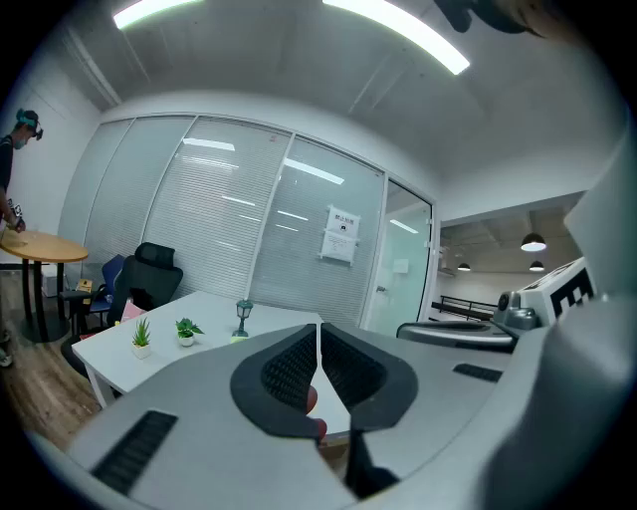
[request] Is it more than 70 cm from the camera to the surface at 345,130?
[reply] Yep
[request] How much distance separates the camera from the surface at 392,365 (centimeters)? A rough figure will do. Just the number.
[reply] 5
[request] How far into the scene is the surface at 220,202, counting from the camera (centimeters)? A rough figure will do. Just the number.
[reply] 108
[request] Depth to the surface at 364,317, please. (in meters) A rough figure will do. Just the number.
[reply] 1.36
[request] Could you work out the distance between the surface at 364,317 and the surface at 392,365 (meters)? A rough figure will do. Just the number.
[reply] 1.50
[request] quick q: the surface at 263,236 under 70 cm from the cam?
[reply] Nope
